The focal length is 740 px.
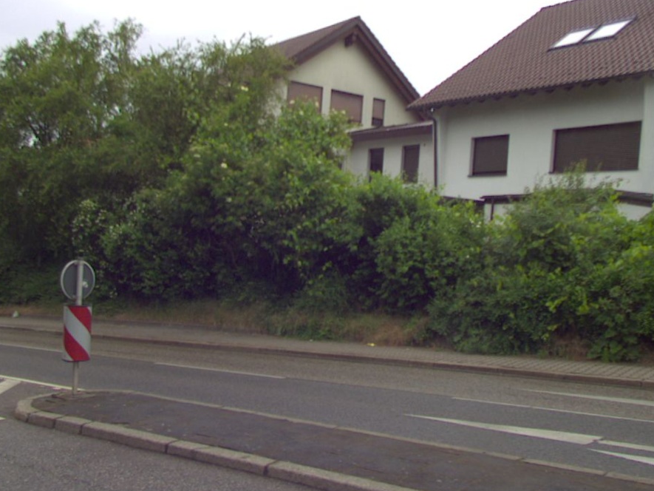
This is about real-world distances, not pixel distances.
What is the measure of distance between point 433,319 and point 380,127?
21.4 m

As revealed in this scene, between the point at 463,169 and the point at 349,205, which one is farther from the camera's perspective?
the point at 463,169

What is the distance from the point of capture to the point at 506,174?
25.8m

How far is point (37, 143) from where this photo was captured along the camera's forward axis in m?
24.2

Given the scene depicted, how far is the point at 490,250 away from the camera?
16.7 metres

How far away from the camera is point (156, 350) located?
1693 cm

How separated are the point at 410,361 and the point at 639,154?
11.9 m

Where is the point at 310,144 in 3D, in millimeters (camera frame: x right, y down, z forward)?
(-467, -2640, 20041)

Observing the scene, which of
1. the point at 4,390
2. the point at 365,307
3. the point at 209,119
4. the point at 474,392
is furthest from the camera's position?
the point at 209,119

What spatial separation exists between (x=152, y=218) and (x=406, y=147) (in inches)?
568

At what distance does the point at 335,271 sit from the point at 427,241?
288 centimetres

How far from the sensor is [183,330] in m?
19.9

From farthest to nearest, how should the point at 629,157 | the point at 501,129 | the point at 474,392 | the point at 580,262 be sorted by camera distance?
the point at 501,129
the point at 629,157
the point at 580,262
the point at 474,392

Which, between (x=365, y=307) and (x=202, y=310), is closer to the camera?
(x=365, y=307)

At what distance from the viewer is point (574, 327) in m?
13.9

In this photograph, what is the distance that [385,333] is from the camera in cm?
1625

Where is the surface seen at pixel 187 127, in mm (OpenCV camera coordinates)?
(-3874, -3155, 20181)

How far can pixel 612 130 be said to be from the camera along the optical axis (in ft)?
74.7

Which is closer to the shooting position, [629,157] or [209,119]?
[209,119]

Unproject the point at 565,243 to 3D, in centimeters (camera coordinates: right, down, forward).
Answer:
(457, -3, 1465)

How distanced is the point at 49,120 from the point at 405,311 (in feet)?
44.5

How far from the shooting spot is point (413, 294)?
54.4 feet

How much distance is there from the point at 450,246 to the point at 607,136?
1054cm
